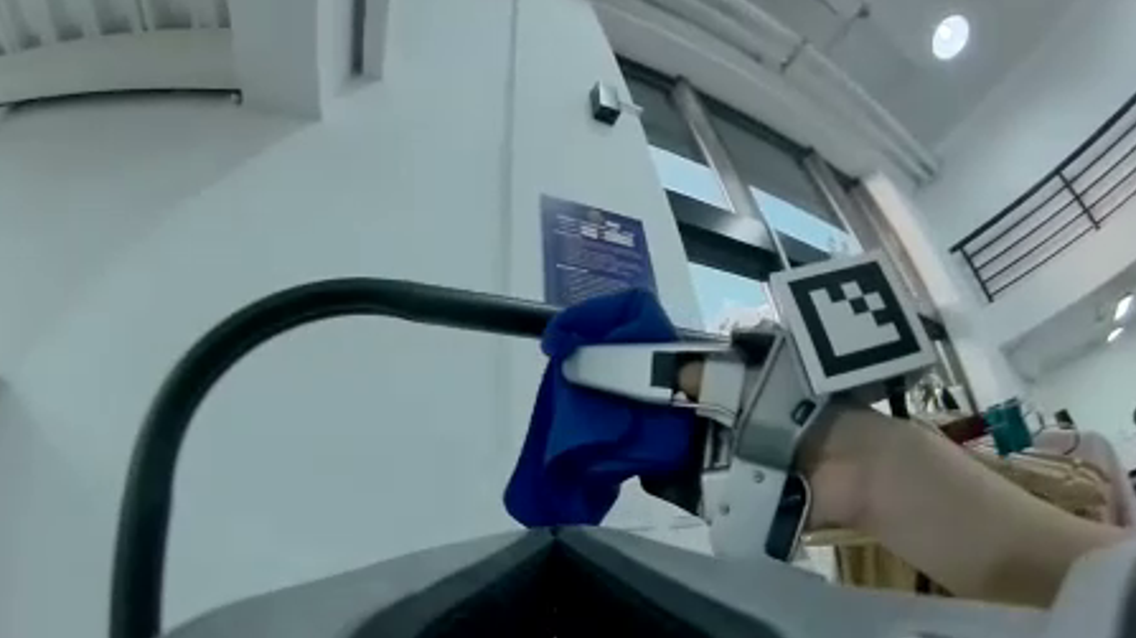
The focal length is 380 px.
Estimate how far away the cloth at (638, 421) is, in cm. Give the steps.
Physical size: about 10.1 cm
Edge pixels: (537, 397), (705, 437)
Size in pixels = sqrt((705 - 537)^2 + (437 - 397)^2) = 173 px
Distance from the camera = focal length * physical size / size in pixels = 380 * 10.1 / 173 = 22.2 cm
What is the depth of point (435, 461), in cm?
59.5
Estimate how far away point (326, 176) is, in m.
0.760
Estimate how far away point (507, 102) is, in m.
1.113
